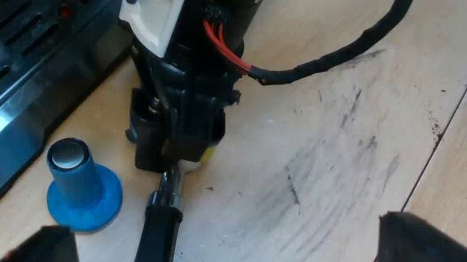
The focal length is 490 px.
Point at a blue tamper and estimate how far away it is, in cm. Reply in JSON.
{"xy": [80, 187], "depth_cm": 30.3}
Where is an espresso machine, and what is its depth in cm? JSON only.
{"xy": [9, 95], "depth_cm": 32.2}
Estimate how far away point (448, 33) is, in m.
0.450
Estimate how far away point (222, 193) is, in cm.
35.7
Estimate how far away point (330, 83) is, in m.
0.413
